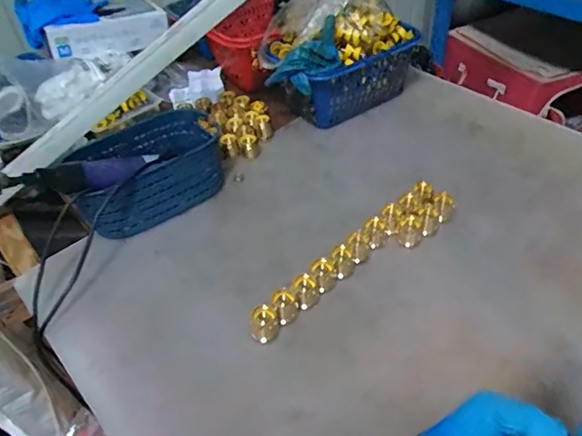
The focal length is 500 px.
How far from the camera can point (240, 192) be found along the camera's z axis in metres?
0.74

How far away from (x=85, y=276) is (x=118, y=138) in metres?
0.21

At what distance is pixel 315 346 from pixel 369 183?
0.27 metres

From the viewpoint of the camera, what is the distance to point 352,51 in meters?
0.79

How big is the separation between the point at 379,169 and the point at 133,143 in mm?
370

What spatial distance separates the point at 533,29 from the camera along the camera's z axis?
1636mm

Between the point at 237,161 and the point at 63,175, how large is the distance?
0.27 metres

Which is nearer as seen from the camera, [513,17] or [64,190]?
[64,190]

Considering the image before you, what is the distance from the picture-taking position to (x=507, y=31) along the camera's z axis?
165.9cm

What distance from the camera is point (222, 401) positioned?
500 mm

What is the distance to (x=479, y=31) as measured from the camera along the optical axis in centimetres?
167.4

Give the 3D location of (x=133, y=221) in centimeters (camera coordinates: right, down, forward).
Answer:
(-21.6, 0.4, 68.7)

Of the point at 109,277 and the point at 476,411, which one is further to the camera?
the point at 109,277

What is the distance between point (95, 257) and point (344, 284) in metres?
0.34

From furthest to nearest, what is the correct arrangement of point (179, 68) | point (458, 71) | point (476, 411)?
point (458, 71), point (179, 68), point (476, 411)

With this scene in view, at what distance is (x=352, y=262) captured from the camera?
0.62 meters

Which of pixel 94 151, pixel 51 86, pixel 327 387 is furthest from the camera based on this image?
pixel 51 86

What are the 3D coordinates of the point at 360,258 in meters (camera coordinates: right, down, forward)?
(0.088, 0.052, 0.632)

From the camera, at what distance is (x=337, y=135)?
2.662 ft

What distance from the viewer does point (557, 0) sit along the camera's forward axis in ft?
4.79

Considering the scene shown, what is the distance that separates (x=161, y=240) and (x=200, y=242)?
0.186 feet

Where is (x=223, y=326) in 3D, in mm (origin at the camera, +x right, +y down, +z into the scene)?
(-77, 123, 567)

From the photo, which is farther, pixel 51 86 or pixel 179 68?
pixel 179 68
